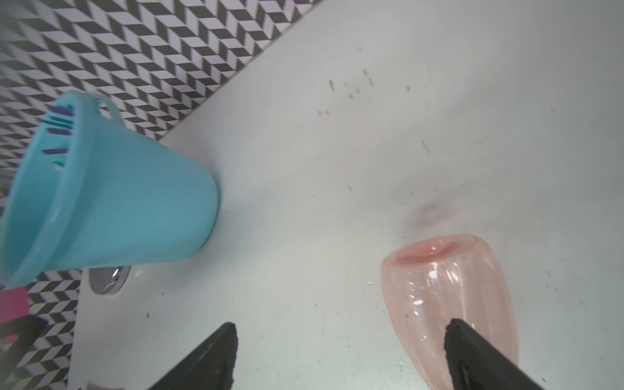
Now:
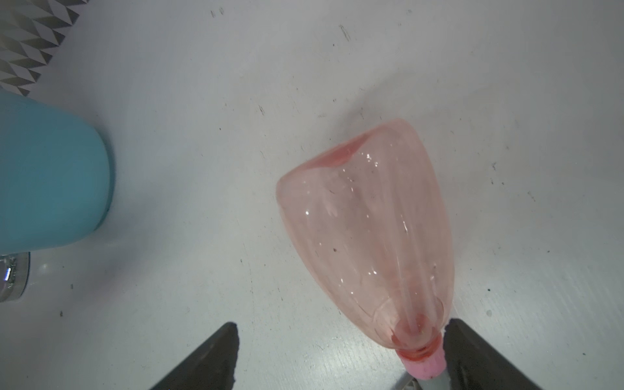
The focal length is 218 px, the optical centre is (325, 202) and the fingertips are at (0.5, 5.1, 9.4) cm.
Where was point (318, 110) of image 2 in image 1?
[398, 199]
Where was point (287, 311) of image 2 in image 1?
[353, 359]
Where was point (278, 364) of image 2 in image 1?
out of view
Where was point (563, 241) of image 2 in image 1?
[616, 353]
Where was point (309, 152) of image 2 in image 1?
[387, 229]
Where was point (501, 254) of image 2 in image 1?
[557, 350]
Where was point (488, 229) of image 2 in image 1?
[544, 325]
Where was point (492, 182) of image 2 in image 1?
[548, 286]
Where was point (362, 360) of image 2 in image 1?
out of view
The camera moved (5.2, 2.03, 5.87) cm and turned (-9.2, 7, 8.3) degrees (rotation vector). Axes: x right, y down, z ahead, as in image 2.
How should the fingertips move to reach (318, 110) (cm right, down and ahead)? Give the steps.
In image 1: (398, 199)
Lens distortion: small
With the camera's turn undone = (398, 199) rotated by (9.2, -7, -8.3) degrees = (367, 156)
Parallax in x = 367 - 318 = 49 px
Pixels from centre = 367 - 325 = 42 px
Depth = (focal length * move right - pixels from centre * move ahead) / parallax = (218 * 5.2 - 42 * 5.87) / 49 = (1133.6 - 246.54) / 49 = 887.06 / 49 = 18.1 cm
Right of the camera: about -0.6 cm
Down from the camera: about -7.1 cm
From the fingertips = (right, down, depth) - fingertips = (-0.6, -7.1, 18.1) - (0.5, 5.1, 9.4) = (-1.1, -12.2, 8.7) cm
Between the fingers? no
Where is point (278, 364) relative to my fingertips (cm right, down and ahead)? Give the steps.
In image 1: out of view, so can't triangulate
Depth: about 19.4 cm
Right of the camera: about -4.3 cm
Down from the camera: about 13.5 cm
From the fingertips = (right, down, depth) - fingertips = (-4.3, 13.5, 19.4) - (0.5, 5.1, 9.4) = (-4.8, 8.4, 10.0) cm
Between the fingers? no
